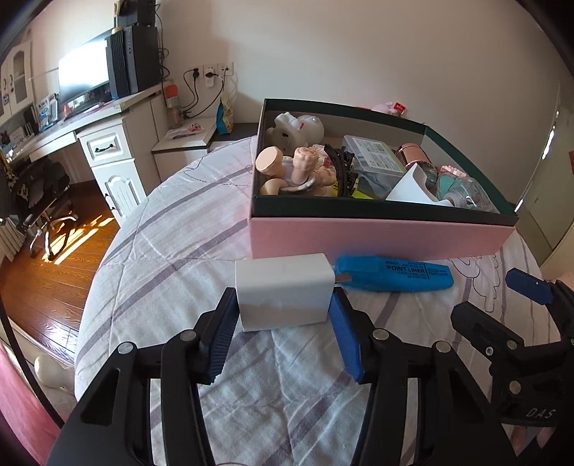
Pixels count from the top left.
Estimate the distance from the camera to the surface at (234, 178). 21.9cm
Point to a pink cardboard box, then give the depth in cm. (377, 238), 13.6cm
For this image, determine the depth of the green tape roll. This image doesn't seem to have a green tape roll in it.
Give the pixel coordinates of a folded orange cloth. I can't see the folded orange cloth here.
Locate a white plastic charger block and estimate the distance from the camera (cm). (283, 292), 10.5cm
